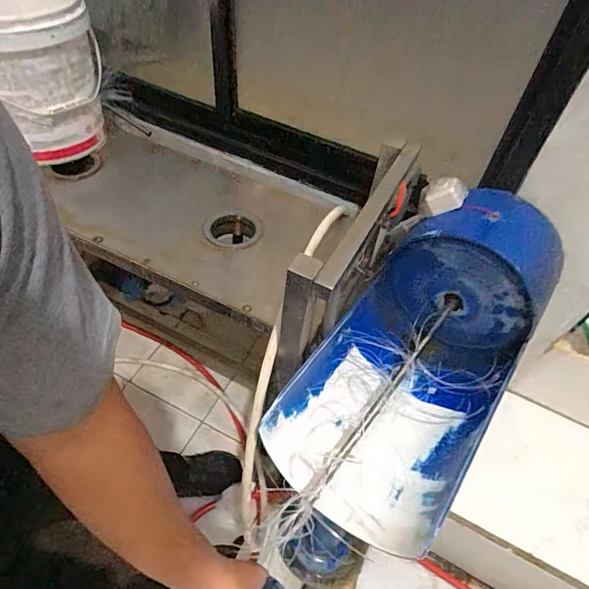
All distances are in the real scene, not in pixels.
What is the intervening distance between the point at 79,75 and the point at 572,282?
3.780 ft

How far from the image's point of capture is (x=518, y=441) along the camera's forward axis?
3.544 feet

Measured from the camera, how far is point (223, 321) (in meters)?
1.585

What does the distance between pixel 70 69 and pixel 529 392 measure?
1.367 m

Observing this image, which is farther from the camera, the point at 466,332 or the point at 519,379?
the point at 519,379

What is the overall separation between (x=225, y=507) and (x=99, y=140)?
99.7 centimetres

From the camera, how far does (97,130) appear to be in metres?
1.024

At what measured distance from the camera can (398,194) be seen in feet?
2.546

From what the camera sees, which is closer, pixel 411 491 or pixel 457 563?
pixel 411 491

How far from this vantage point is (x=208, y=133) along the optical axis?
3.801 ft

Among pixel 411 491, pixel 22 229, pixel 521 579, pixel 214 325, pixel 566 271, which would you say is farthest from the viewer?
pixel 214 325

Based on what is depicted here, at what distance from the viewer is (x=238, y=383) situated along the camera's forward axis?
1.465 meters

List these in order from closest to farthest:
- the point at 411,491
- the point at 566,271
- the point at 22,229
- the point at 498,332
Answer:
the point at 22,229, the point at 411,491, the point at 498,332, the point at 566,271

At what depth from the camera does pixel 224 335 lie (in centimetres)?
157.7

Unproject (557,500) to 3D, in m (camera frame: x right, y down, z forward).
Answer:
(0.643, 0.503, 1.055)

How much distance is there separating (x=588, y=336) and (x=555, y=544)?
0.496 metres

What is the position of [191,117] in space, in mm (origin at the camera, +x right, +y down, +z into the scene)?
(-272, -468, 1145)

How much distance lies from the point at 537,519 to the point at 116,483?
1.029m

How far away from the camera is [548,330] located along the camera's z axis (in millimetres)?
1040

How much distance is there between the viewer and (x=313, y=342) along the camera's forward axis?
2.707 ft

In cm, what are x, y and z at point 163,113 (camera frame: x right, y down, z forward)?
(-35.2, -48.7, 116.1)

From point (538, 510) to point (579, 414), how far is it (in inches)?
12.20

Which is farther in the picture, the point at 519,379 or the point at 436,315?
the point at 519,379
